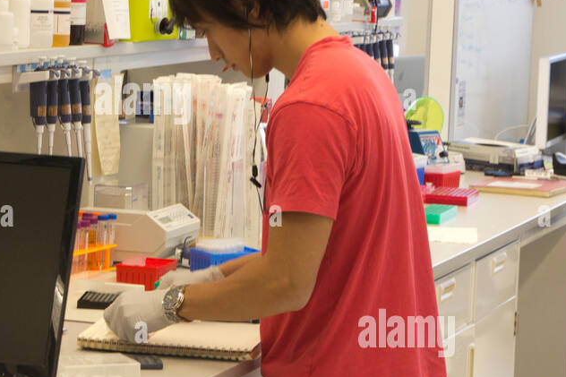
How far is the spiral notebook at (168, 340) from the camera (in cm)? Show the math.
Opposite edges: (77, 337), (259, 343)
True span ~ 31.6 cm
Span in the image = sqrt((259 - 77)**2 + (343 - 337)**2) = 182 px
Focal length ~ 1220 px
Depth = focal length * true span / span in the image = 1220 * 31.6 / 182 = 211.8 cm
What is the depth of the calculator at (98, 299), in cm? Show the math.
Opposite edges: (76, 307), (119, 294)
True span ~ 8.9 cm
Span in the image = sqrt((119 - 76)**2 + (307 - 294)**2) = 45 px
Depth = focal length * true span / span in the image = 1220 * 8.9 / 45 = 241.3 cm
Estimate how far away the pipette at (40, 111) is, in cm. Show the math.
Opposite edges: (41, 69), (36, 153)
True span ~ 18.1 cm
Span in the image = sqrt((41 - 36)**2 + (153 - 69)**2) = 84 px
Depth = focal length * true span / span in the image = 1220 * 18.1 / 84 = 262.9 cm
